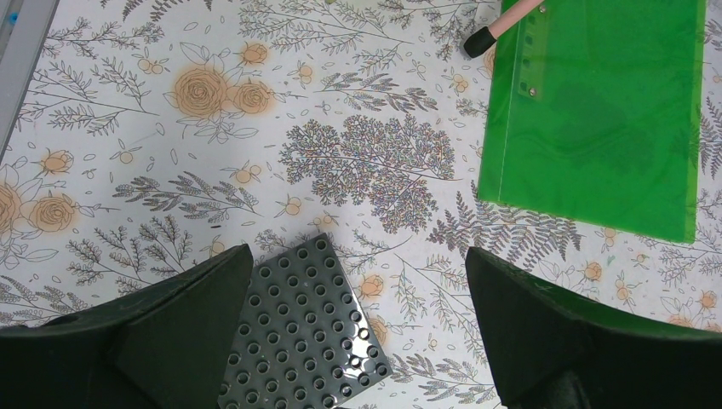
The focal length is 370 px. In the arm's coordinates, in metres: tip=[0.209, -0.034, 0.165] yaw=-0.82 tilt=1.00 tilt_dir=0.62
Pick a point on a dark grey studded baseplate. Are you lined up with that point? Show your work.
Dark grey studded baseplate: pixel (306, 328)
Spot straight below the gripper: (323, 253)
Error right in the picture ≈ -0.012 m
Error up in the picture ≈ -0.058 m
Picture right, in the arm's axes = (cos(yaw), sin(yaw)) = (cos(-0.82), sin(-0.82)) = (0.682, -0.731)
Picture up, in the arm's axes = (-sin(yaw), cos(yaw)) = (0.731, 0.682)
Move = error right · picture right + error up · picture up = -0.012 · (0.682, -0.731) + (-0.058) · (0.731, 0.682) = (-0.051, -0.031) m
Goal = tip + move = (0.209, -0.034) + (-0.051, -0.031) = (0.158, -0.065) m
Distance to move = √((-0.051)² + (-0.031)²) = 0.060 m
Lined up (within 0.02 m)? 0.060 ≥ 0.02, so no
